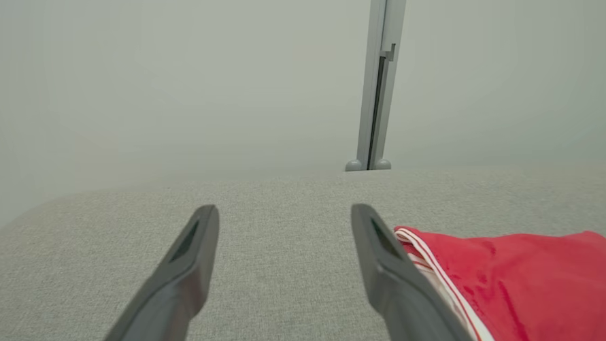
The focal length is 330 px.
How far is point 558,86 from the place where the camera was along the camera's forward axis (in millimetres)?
792

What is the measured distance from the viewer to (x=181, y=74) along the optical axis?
2.296 feet

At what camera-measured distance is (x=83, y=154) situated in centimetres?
74.5

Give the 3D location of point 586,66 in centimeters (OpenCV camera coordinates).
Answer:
(65.8, -24.2, 77.7)

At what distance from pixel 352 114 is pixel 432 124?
19.5 cm

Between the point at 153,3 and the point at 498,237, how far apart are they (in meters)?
0.691

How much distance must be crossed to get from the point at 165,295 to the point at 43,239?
37.5 cm

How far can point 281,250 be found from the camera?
0.308 metres

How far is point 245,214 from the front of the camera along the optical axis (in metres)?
0.370

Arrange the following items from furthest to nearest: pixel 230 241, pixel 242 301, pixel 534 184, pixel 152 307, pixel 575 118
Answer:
pixel 575 118
pixel 534 184
pixel 230 241
pixel 242 301
pixel 152 307

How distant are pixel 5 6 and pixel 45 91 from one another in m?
0.165

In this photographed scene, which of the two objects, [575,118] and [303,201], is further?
[575,118]

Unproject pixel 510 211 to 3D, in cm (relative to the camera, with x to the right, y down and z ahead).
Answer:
(23.0, 4.5, 36.8)

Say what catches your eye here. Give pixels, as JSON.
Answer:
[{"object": "garment", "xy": [570, 312]}]

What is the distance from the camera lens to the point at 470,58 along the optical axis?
74.6 cm

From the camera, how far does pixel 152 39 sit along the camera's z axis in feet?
2.188

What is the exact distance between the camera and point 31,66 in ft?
2.150
